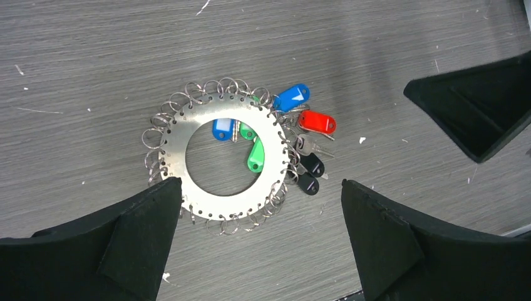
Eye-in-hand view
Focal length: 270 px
The Euclidean distance from the gripper fingertips to the blue tag seen at (293,96) is 18 cm.
The straight-line distance between the gripper tips and the red-headed key is 19 cm.
Moving straight along its axis, the tool tip reaches the level of the green tag seen at (257,156) after 11 cm.
